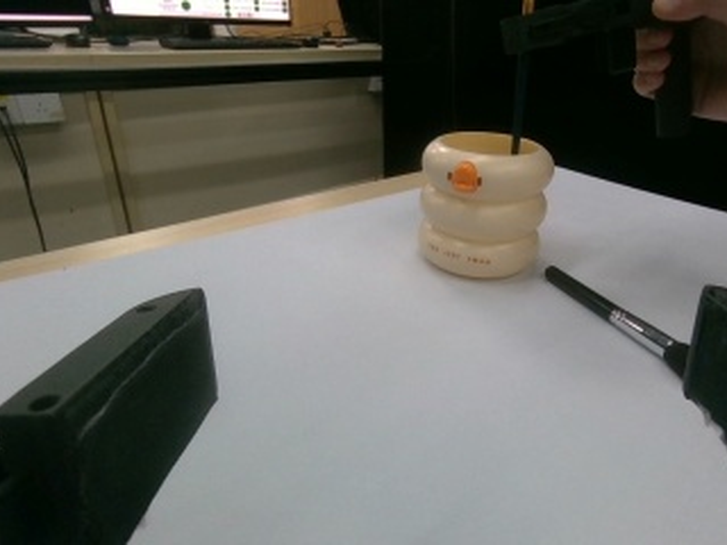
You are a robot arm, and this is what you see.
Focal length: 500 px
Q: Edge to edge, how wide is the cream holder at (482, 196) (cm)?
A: Something like 9.7 centimeters.
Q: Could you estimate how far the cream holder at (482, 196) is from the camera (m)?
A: 0.356 meters, roughly.
